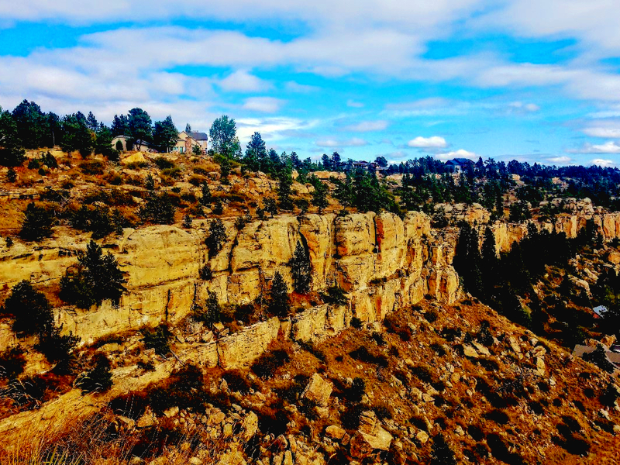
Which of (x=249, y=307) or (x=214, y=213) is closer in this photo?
(x=249, y=307)

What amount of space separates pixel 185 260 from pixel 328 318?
16.0 metres

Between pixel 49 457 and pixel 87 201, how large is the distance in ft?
116

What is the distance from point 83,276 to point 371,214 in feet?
110

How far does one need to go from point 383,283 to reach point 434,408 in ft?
52.0

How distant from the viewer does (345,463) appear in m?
24.2

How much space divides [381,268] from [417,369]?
13710 mm

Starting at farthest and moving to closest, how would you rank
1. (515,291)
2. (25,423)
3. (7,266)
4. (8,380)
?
(515,291) → (7,266) → (8,380) → (25,423)

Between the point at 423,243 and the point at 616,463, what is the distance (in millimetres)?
31186

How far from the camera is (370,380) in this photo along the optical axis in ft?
107

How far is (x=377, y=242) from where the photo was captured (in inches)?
1840

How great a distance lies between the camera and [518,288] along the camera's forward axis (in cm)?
5794

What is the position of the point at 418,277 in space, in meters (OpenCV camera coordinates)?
(15.58, 6.48, 49.85)

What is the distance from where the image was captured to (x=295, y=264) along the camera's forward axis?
3889 centimetres

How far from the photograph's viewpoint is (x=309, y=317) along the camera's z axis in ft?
118

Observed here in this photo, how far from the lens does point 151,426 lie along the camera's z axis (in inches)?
865

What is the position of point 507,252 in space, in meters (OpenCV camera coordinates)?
(37.94, 3.81, 66.95)

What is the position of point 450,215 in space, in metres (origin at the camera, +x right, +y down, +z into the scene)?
(29.18, -3.59, 72.28)

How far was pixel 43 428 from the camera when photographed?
1149 centimetres

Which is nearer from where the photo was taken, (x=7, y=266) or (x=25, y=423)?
(x=25, y=423)

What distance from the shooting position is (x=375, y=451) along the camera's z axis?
25.0 m

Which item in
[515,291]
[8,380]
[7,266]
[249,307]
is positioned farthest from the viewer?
[515,291]

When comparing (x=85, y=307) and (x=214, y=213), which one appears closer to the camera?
(x=85, y=307)
